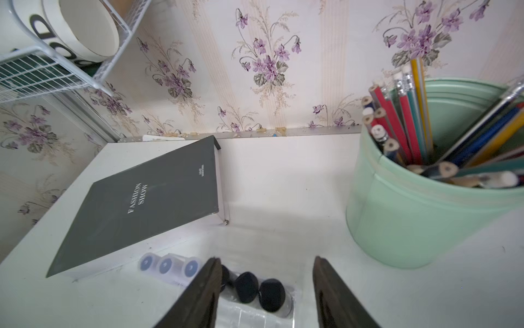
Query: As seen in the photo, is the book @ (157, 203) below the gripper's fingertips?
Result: no
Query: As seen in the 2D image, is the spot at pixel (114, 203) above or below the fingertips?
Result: above
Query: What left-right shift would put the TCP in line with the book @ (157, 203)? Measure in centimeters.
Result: left 17.6
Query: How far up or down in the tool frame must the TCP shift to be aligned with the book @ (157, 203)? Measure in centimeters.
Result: down 10.1
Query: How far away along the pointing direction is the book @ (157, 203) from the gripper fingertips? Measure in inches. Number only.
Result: 6.9
